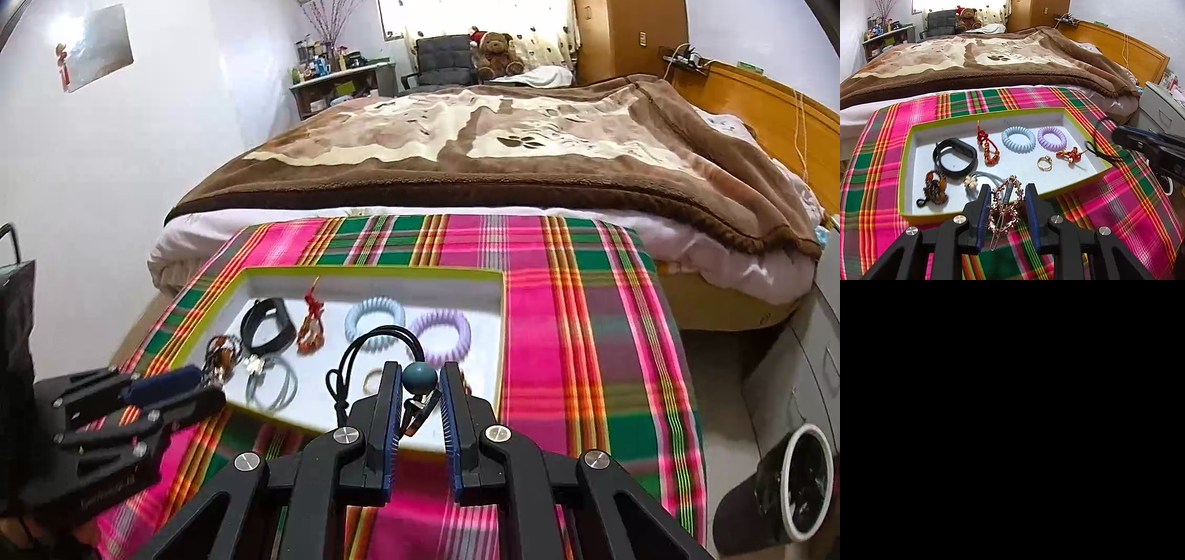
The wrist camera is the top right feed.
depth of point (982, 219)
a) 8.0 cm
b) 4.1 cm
a) 8.0 cm

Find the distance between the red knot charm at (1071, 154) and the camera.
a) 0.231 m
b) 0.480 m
a) 0.231 m

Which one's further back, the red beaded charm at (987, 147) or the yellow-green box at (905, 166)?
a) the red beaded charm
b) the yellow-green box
a) the red beaded charm

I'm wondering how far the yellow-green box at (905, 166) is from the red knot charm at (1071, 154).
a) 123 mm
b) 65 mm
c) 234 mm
c) 234 mm

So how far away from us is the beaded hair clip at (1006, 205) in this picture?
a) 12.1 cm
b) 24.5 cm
a) 12.1 cm

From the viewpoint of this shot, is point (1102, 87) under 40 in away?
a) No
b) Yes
b) Yes

